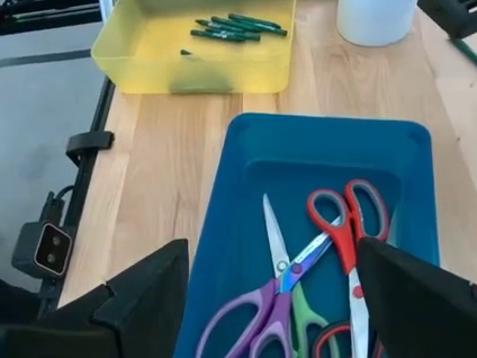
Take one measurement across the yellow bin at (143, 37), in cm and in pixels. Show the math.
Real size ≈ 25.9 cm
Edges: (97, 39), (291, 39)
Size in pixels = 291 − 97 = 194 px
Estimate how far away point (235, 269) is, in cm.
34.4
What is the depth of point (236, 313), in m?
0.313
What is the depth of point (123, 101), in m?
0.491
